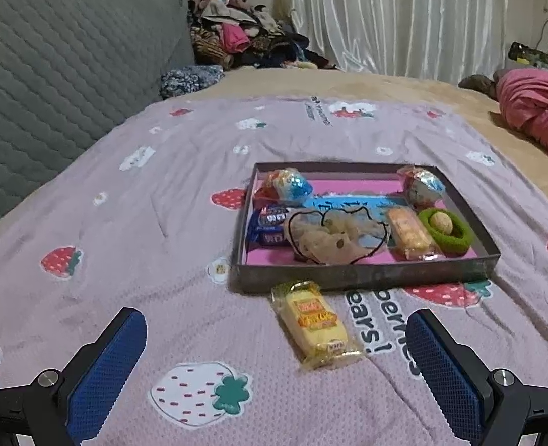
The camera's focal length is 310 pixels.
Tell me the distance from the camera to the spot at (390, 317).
About 0.278 metres
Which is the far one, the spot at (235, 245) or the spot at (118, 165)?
The spot at (118, 165)
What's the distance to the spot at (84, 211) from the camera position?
About 0.413 metres
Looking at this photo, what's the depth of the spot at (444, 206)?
About 0.418 metres
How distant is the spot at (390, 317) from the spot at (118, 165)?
About 0.527 metres
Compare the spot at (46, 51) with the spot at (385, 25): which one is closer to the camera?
The spot at (46, 51)
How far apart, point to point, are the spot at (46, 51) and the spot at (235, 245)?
About 0.698 metres
